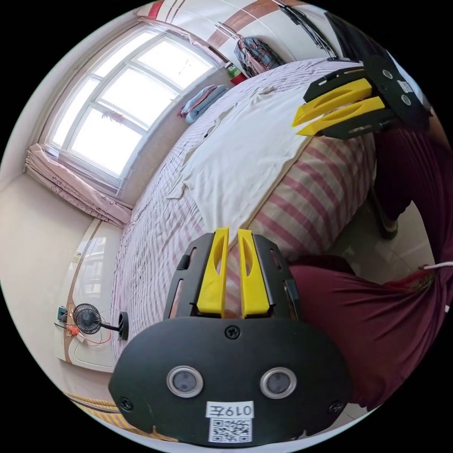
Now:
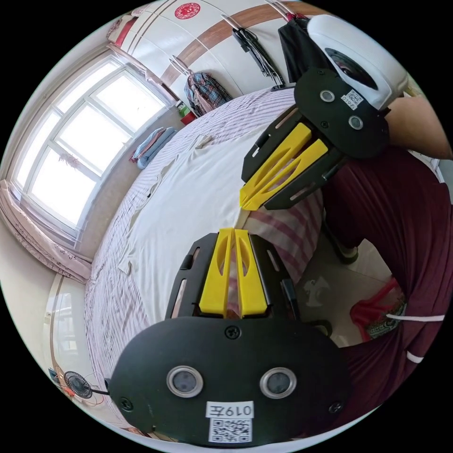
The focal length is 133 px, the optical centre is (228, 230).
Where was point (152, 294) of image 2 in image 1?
[213, 198]
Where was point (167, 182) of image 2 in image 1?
[228, 121]
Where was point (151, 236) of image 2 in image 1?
[214, 158]
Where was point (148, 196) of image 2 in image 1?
[205, 136]
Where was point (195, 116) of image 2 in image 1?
[246, 77]
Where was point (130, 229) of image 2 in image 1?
[184, 164]
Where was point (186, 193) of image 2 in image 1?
[254, 122]
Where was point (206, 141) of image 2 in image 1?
[269, 90]
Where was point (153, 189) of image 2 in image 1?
[210, 130]
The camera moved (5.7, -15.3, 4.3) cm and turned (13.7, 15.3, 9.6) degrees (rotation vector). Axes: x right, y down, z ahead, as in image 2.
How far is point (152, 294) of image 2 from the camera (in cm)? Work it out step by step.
Same point in image 1: (213, 198)
Lens distortion: too large to triangulate
Depth by eye ≈ 28.8 cm
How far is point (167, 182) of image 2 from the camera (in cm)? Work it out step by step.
Same point in image 1: (228, 121)
Lens distortion: too large to triangulate
Depth by eye ≈ 57.4 cm
